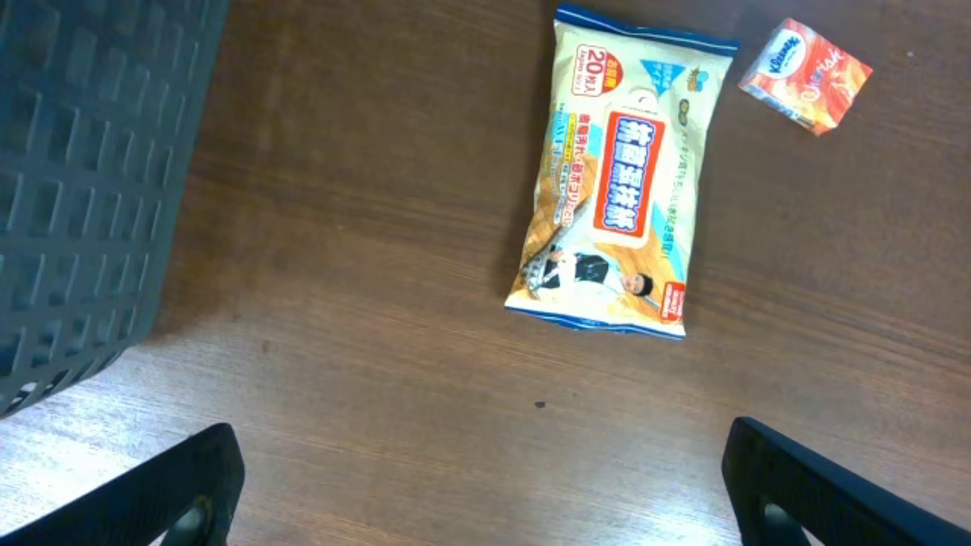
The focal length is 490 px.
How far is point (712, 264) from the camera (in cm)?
38.7
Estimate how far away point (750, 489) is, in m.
0.09
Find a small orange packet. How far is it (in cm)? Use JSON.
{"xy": [804, 75], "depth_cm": 35.8}
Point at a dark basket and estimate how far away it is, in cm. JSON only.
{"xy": [93, 181], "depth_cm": 25.8}
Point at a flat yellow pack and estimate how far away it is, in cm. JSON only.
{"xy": [613, 197], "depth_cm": 34.9}
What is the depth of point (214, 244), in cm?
37.4
